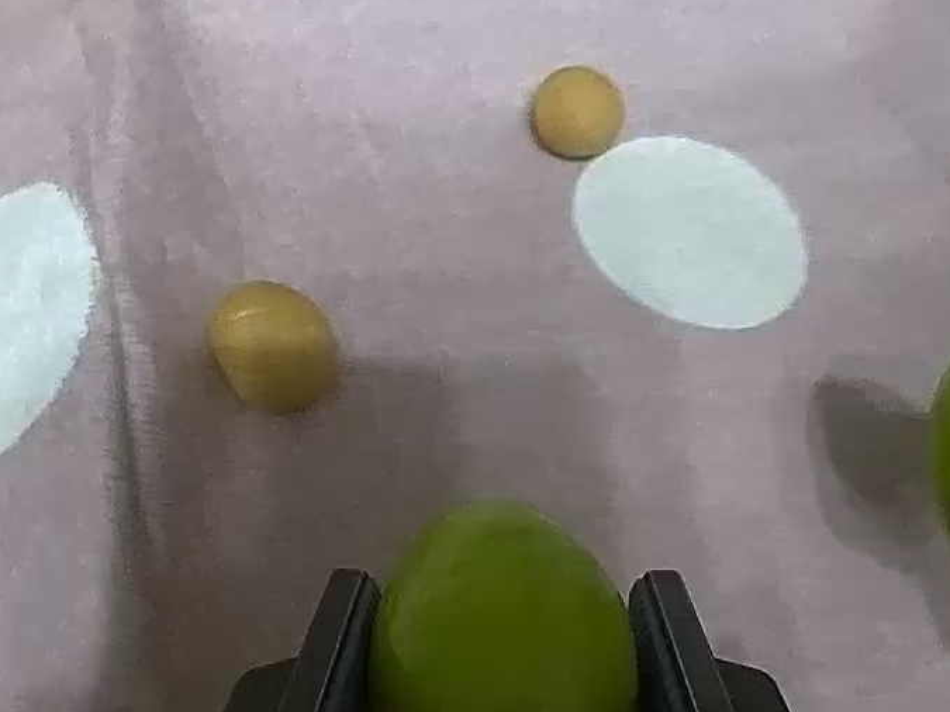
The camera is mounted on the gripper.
Relative to the small round yellow-brown fruit at (270, 332), the green oval fruit at (504, 695) is on the right in the image.
The answer for where the small round yellow-brown fruit at (270, 332) is vertically in the image relative to the green oval fruit at (504, 695) is up.
toward the small round yellow-brown fruit at (270, 332), the camera-relative depth direction for the green oval fruit at (504, 695): farther
